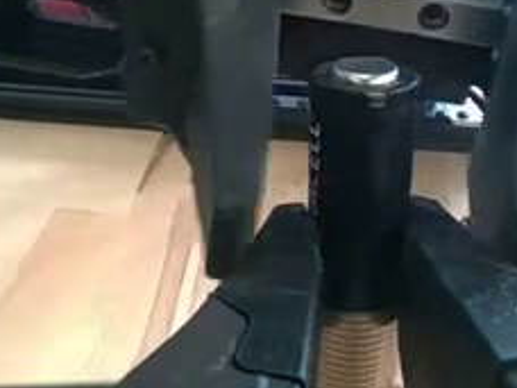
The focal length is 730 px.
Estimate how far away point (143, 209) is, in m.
0.447
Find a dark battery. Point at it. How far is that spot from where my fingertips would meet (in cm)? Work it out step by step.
Where the fingertips would meet: at (354, 230), depth ≈ 10.9 cm
Dark battery: at (366, 87), depth ≈ 9.1 cm
Forward = object depth − fingertip depth = 9.1 − 10.9 = -1.8 cm
Right of the fingertips ≈ 0.0 cm
Down from the fingertips ≈ -2.1 cm
Distance = √(forward² + right² + down²) = √((-1.8)² + 0.0² + (-2.1)²) = 2.8 cm
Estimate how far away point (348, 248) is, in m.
0.095
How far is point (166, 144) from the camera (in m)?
0.520
